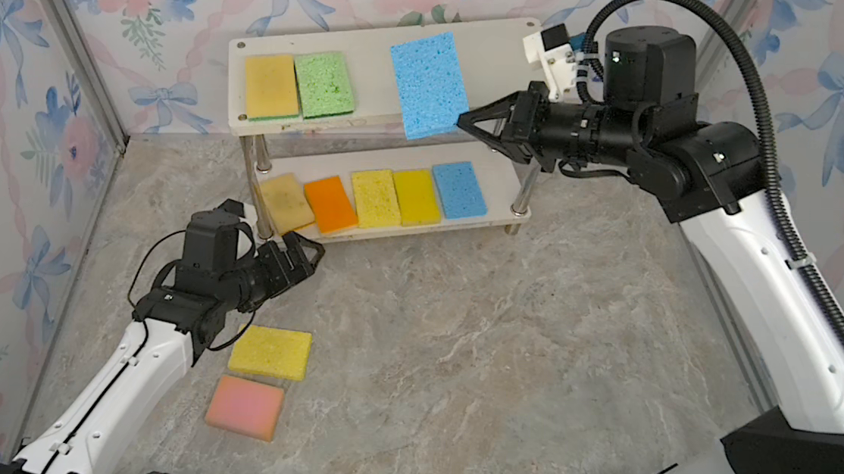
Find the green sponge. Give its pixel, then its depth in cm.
(323, 79), 79.5 cm
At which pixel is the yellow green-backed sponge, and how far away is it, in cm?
(272, 85), 79.2 cm
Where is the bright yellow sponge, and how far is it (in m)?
(415, 187), 1.045 m
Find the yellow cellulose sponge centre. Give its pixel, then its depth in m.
(376, 196), 1.025 m
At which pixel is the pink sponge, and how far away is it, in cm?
(252, 410), 85.4 cm
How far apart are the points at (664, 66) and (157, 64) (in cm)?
94.5
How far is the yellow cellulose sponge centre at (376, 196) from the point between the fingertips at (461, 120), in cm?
40.3
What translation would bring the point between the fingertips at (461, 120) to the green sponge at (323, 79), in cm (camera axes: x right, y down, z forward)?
-16.4, -7.8, 15.5
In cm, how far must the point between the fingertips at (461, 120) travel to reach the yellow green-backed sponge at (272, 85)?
28.9
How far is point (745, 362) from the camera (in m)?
0.94
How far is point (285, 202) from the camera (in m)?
1.01
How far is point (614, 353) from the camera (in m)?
0.93
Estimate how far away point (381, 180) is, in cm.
105.3
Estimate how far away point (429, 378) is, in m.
0.90
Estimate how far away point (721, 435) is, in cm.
84.6
